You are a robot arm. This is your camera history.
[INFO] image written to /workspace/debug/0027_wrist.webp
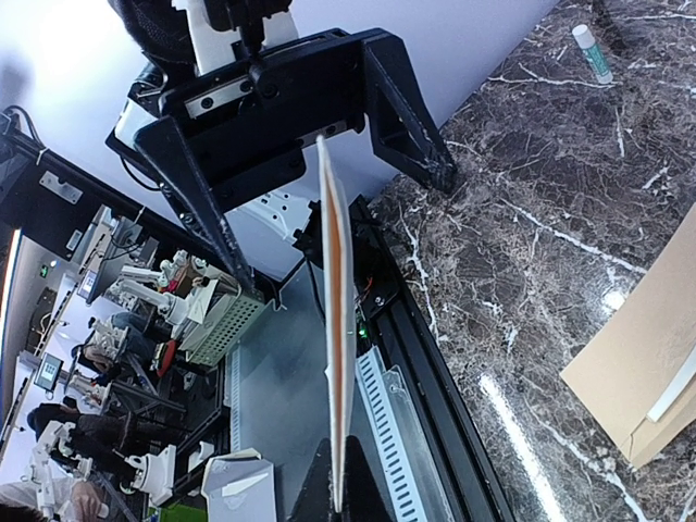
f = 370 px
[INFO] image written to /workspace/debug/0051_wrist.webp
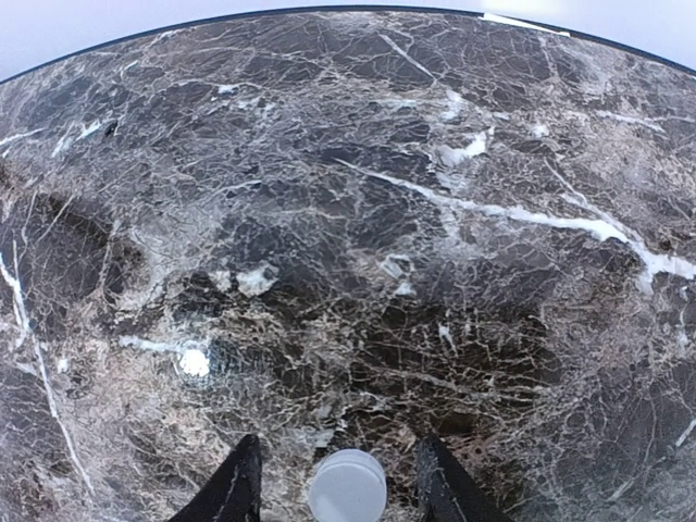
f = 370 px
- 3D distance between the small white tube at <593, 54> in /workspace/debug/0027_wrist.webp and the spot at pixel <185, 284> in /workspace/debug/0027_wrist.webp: 136 cm
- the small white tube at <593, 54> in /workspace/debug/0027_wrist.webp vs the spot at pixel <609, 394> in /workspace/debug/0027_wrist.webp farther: The small white tube at <593, 54> in /workspace/debug/0027_wrist.webp
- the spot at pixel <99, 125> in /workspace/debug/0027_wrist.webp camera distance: 57 cm
